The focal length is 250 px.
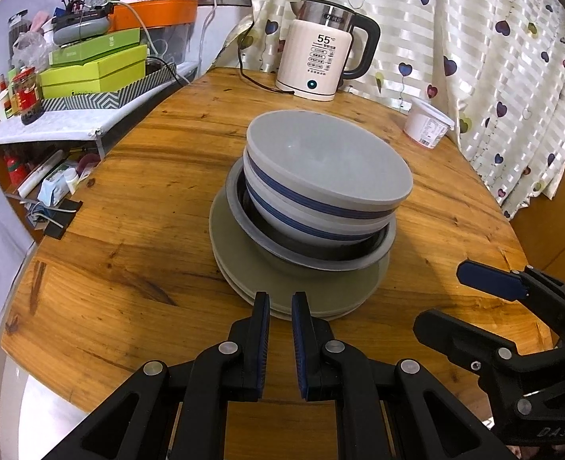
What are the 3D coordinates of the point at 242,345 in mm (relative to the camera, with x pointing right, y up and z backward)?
(-15, -43, -82)

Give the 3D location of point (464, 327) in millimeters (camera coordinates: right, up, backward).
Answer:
(81, -42, -79)

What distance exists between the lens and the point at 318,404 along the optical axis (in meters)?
0.135

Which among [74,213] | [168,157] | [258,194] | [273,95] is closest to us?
[258,194]

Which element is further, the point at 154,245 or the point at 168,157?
the point at 168,157

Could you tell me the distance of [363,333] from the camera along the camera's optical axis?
0.176 m

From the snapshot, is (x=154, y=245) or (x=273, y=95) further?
(x=273, y=95)

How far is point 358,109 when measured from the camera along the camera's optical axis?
0.514 metres

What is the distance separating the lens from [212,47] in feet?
1.893

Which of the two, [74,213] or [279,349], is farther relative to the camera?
[74,213]

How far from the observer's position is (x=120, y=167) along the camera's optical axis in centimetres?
23.8

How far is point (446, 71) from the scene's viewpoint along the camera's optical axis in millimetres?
485

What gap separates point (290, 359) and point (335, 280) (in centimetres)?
6.5

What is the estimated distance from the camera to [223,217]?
0.579 feet

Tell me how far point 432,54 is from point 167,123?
765mm

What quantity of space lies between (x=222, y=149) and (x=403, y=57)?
655 mm

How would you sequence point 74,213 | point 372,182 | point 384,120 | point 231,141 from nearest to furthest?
1. point 372,182
2. point 74,213
3. point 231,141
4. point 384,120

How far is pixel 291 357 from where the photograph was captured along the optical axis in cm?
15.5

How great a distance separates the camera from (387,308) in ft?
0.638

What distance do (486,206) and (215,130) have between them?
1.774 feet

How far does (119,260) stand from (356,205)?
18.5 centimetres

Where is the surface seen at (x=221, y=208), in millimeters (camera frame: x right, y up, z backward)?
(-47, 16, -181)

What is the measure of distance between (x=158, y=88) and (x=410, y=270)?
586 mm
